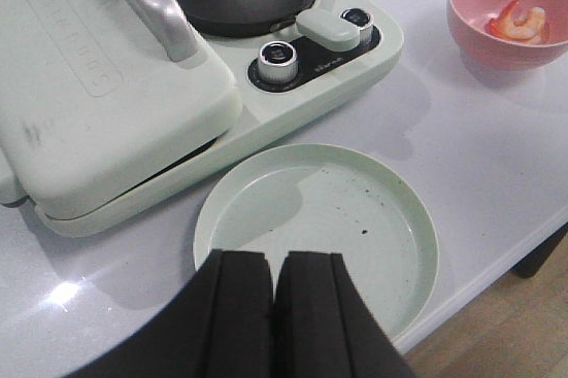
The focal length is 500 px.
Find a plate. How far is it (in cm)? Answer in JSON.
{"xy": [307, 197], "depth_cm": 42.5}
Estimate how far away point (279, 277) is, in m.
0.11
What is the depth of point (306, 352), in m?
0.08
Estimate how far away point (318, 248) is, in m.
0.40
